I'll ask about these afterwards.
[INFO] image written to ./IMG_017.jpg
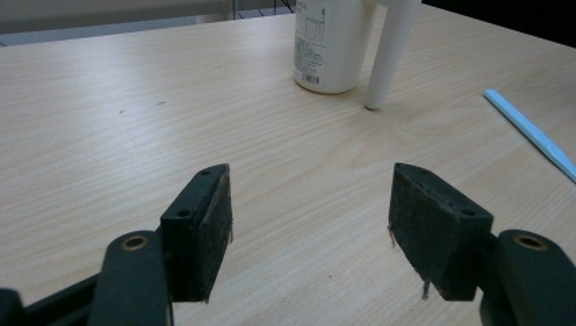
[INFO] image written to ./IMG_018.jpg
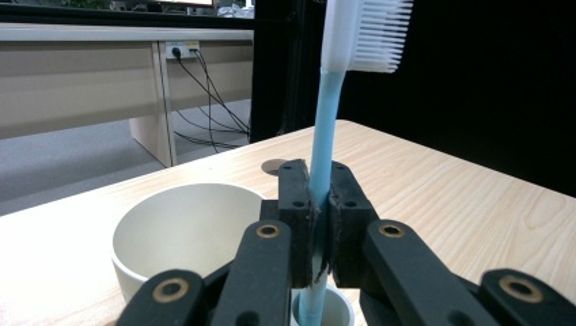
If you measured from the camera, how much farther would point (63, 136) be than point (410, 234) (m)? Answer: It's 1.690 metres deeper.
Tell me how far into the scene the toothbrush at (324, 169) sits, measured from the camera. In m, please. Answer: Looks like 0.085 metres.
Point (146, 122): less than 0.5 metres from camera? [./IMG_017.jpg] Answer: Yep
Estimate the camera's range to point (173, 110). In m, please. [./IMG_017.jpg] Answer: Depth: 0.256 metres.
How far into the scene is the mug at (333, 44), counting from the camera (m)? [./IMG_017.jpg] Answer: Roughly 0.254 metres.
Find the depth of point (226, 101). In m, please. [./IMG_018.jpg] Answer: Point (226, 101) sits about 1.550 metres away.
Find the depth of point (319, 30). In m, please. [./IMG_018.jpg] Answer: 1.204 metres or so.
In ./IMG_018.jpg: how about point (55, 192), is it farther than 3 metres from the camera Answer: Nope
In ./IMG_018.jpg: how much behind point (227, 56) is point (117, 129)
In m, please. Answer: It's 0.443 metres deeper.
